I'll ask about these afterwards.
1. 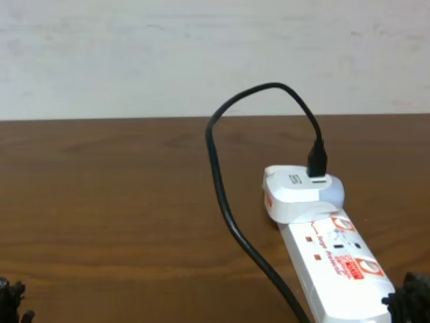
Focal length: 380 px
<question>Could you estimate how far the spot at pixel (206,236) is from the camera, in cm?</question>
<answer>36.7 centimeters</answer>
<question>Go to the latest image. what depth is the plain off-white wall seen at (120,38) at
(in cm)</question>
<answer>55.5 centimeters</answer>
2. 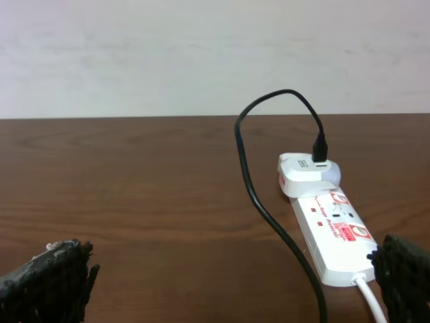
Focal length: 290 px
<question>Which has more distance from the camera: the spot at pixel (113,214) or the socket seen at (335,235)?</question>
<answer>the spot at pixel (113,214)</answer>
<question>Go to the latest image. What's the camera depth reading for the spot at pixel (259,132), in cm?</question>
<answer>54.5 centimeters</answer>
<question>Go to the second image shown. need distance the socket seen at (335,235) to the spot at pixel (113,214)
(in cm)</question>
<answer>25.9 centimeters</answer>
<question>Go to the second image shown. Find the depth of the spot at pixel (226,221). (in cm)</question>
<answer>34.8 centimeters</answer>
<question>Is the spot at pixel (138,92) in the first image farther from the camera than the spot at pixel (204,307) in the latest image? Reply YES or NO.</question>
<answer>YES</answer>
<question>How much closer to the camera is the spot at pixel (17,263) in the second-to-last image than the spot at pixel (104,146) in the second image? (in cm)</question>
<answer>18.7 centimeters</answer>
